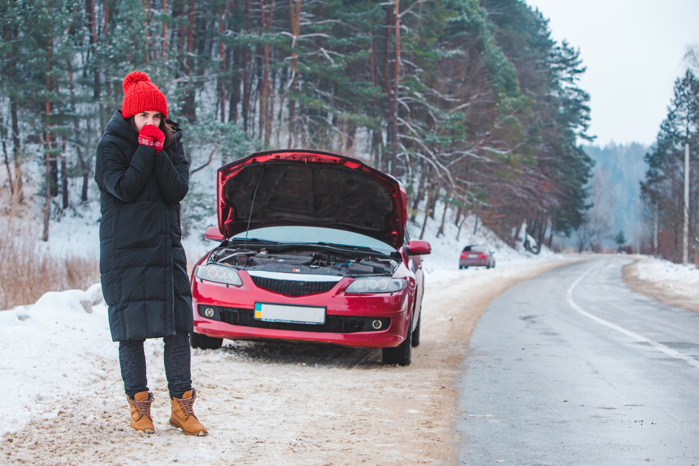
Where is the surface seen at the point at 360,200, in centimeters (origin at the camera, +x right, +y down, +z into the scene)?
(11, -33, 636)

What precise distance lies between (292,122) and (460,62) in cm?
1404

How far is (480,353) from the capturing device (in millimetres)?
6930

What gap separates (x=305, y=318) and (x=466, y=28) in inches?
1353

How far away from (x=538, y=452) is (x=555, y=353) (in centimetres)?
398

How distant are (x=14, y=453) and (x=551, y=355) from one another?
18.2 ft

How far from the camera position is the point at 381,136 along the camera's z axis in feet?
104

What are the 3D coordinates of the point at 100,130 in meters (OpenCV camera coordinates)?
(-11.28, -4.64, 28.28)

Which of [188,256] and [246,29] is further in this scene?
[246,29]

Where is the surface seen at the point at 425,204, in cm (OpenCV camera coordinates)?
(546, -209, 4512)

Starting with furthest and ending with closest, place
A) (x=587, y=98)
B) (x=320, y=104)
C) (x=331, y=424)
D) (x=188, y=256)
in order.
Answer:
(x=587, y=98) > (x=320, y=104) > (x=188, y=256) > (x=331, y=424)

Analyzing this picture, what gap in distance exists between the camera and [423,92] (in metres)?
32.9

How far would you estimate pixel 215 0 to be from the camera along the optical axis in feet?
105

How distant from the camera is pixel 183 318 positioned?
3160 millimetres

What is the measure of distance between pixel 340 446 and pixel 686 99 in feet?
161

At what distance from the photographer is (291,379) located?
16.4 ft

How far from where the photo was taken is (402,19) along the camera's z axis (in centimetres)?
3158

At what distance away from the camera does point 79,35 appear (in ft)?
94.9

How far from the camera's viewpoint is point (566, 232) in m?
68.1

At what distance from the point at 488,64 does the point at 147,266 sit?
120ft

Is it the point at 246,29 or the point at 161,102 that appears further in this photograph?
the point at 246,29

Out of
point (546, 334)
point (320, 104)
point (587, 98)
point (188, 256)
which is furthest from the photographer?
point (587, 98)

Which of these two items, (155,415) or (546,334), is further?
(546,334)
